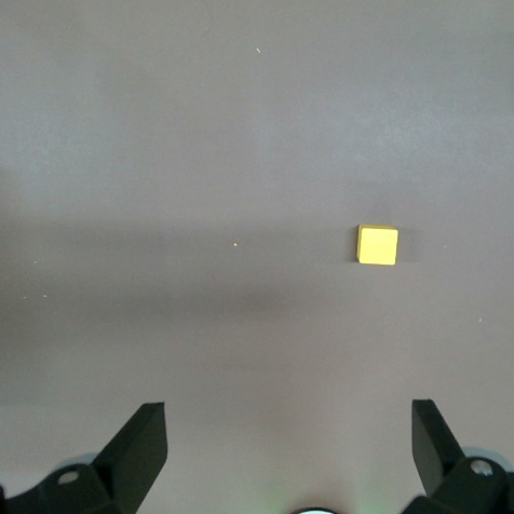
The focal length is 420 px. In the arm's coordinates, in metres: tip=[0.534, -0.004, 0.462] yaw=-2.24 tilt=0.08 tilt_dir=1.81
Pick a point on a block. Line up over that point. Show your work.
Block: pixel (378, 244)
Going straight down, the gripper lands at: (322, 240)
Offset right in the image ~ 0.078 m
Offset up in the image ~ -0.001 m
Image right, in the arm's axes = (cos(yaw), sin(yaw)) = (cos(-2.24), sin(-2.24)) = (-0.620, -0.784)
Image up, in the arm's axes = (-sin(yaw), cos(yaw)) = (0.784, -0.620)
Move = offset right * image right + offset up * image up = 0.078 * (-0.620, -0.784) + (-0.001) * (0.784, -0.620) = (-0.049, -0.061) m
New position = tip + move = (0.534, -0.004) + (-0.049, -0.061) = (0.485, -0.065) m
Length of the move = sqrt((-0.049)**2 + (-0.061)**2) = 0.078 m
Lined up before moving (within 0.02 m)? 0.078 >= 0.02, so no
